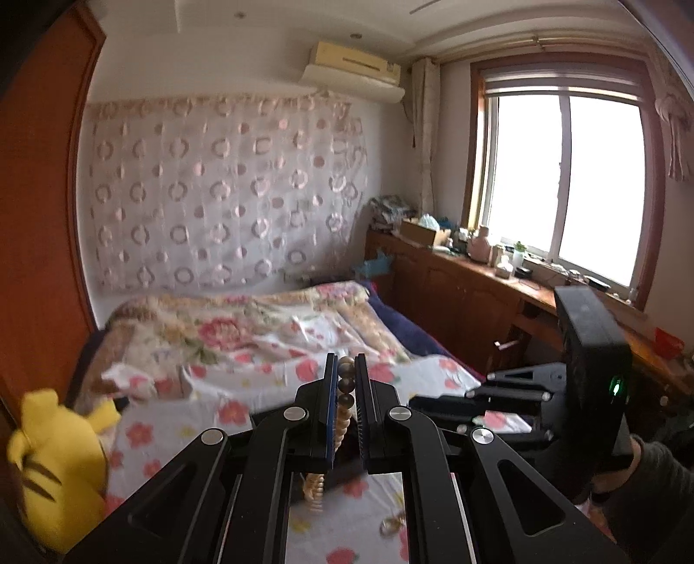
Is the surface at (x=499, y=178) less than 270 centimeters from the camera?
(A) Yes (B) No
A
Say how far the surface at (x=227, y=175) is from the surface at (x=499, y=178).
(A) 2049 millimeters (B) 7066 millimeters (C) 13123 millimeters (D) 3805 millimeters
A
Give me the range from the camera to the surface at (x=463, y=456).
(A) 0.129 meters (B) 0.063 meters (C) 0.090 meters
B
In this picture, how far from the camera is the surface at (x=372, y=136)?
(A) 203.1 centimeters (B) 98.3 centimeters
A
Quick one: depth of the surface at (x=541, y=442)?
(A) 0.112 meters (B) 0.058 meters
A
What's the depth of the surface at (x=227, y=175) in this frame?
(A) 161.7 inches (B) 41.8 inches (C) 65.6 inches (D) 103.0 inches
C
